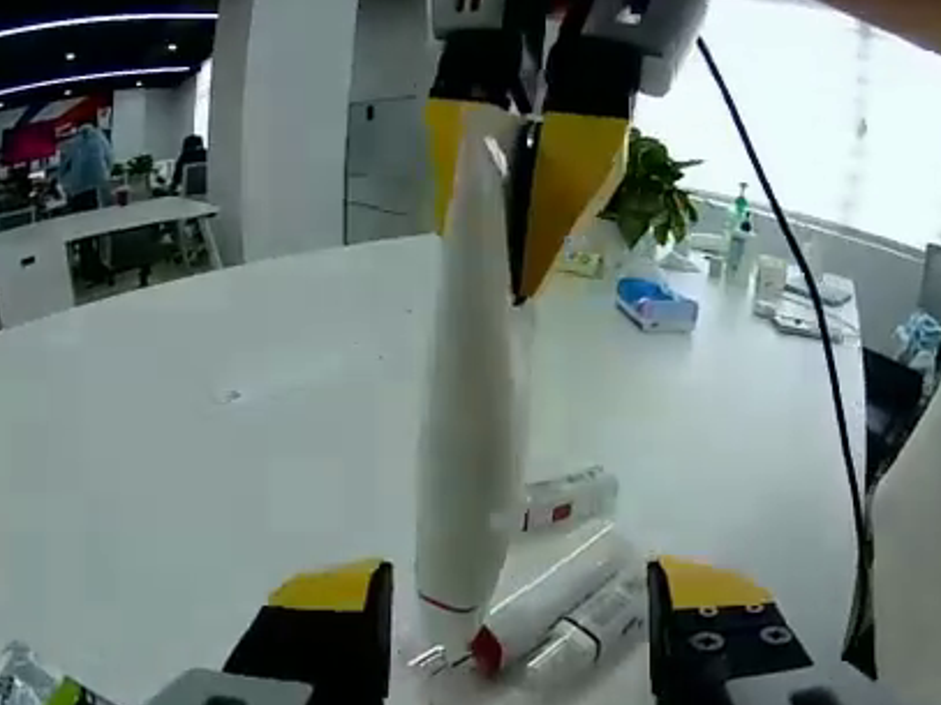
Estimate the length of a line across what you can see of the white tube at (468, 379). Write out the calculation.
True size ≈ 2.2 cm
Endpoints: (430, 377), (516, 382)
Size in pixels = √((516 − 430)² + (382 − 377)²) = 86 px
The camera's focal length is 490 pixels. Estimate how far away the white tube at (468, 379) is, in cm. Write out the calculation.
Depth = focal length × true size / size in pixels = 490 × 2.2 / 86 = 12.5 cm
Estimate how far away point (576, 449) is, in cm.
44.3
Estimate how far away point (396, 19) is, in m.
2.996
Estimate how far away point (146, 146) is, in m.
4.370
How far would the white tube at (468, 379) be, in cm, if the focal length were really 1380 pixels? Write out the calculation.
Depth = focal length × true size / size in pixels = 1380 × 2.2 / 86 = 35.3 cm
